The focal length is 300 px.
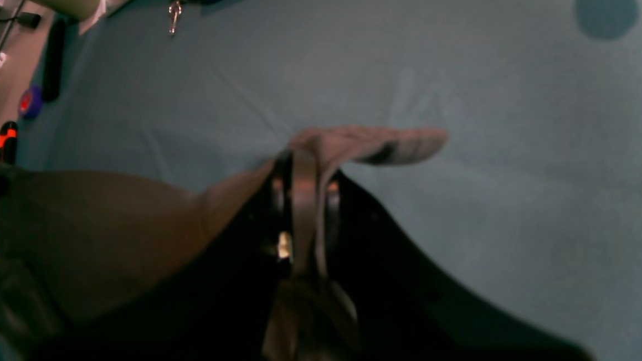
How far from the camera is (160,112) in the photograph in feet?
1.159

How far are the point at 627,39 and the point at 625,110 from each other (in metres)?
0.046

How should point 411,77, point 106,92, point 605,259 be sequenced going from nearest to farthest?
1. point 605,259
2. point 411,77
3. point 106,92

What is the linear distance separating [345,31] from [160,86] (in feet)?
0.777

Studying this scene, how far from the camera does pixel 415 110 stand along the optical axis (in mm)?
230

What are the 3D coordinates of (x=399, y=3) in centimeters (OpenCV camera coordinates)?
(6.5, -14.9, 25.6)

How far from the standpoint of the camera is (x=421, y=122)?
22.6cm

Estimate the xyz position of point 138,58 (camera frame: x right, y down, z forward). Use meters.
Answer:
(-0.243, -0.162, 0.398)

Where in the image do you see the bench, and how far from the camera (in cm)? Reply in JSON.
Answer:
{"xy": [456, 81], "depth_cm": 22.3}

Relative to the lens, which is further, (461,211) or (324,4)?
(324,4)

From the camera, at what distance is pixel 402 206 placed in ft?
0.717

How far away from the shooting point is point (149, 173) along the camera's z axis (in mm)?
339

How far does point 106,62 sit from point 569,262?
56.1 cm

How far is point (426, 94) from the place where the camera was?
229mm

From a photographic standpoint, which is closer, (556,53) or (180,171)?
(556,53)

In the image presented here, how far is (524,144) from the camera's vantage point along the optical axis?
0.650 ft

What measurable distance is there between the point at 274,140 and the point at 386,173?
0.109 metres

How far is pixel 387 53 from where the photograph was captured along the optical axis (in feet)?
0.820
